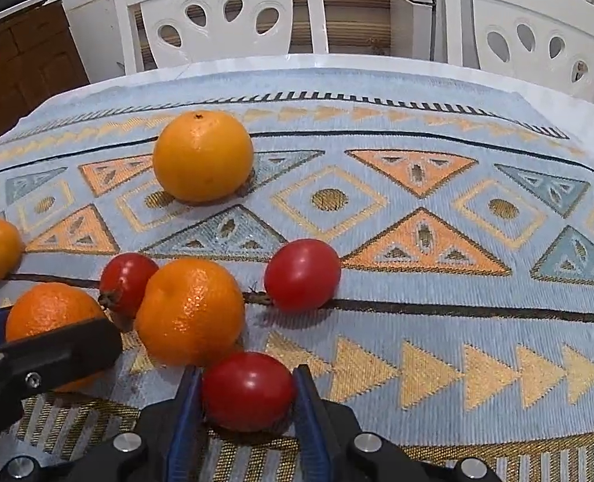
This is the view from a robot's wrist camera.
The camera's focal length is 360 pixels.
Q1. Estimate depth: the spot at [38, 386]. In millimetres, please.
A1. Roughly 76 millimeters from the viewpoint.

Q2. Estimate depth: the spot at [28, 112]. In millimetres, please.
A2. Roughly 1140 millimeters from the viewpoint.

Q3. Estimate depth: the red tomato @ [248, 390]. In millimetres, please.
A3. Roughly 102 millimeters from the viewpoint.

Q4. Estimate depth: the pale blue woven cloth @ [447, 230]. In millimetres, please.
A4. Roughly 173 millimeters from the viewpoint.

Q5. Estimate depth: the spot at [347, 36]. In millimetres, please.
A5. Roughly 1465 millimeters from the viewpoint.

Q6. Estimate depth: the spot at [102, 424]. In millimetres, please.
A6. Roughly 111 millimeters from the viewpoint.

Q7. Between the spot at [33, 368] and the spot at [435, 336], which is at greater depth?
A7. The spot at [435, 336] is further.

